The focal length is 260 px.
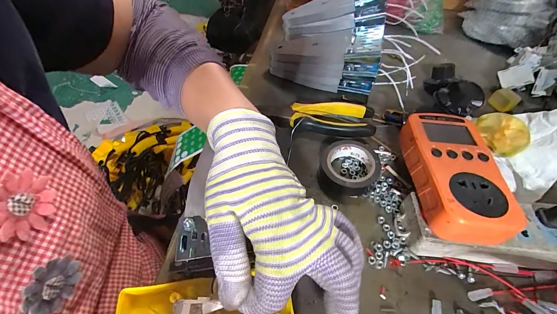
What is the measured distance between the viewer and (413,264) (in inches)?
9.15

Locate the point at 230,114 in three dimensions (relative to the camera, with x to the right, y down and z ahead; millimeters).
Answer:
(-39, -35, 210)

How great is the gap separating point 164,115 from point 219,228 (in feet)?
4.680

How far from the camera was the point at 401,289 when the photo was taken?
0.729ft

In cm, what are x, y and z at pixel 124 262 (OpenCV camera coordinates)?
(-15.1, 10.3, 25.2)

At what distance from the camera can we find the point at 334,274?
15.9 centimetres

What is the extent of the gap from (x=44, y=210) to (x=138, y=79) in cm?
17.0

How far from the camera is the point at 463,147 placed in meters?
0.237

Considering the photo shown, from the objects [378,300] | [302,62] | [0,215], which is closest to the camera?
[0,215]

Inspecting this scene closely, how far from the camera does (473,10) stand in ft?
1.642

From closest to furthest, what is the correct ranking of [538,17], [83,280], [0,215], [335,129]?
[0,215] → [83,280] → [335,129] → [538,17]

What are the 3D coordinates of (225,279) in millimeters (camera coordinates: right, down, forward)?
(-32, 74, 157)

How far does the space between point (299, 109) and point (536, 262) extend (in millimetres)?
271

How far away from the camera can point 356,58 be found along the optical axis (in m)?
0.328

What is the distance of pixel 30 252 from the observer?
157 mm

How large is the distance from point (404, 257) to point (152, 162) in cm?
102.9

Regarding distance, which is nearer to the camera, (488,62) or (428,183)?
(428,183)

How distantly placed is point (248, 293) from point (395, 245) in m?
0.154

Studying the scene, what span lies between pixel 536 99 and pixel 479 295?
0.336 meters

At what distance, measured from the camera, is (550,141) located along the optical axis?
300 millimetres

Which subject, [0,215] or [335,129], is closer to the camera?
[0,215]

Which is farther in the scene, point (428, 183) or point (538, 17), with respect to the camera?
point (538, 17)

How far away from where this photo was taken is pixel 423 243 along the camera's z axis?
22.0 cm
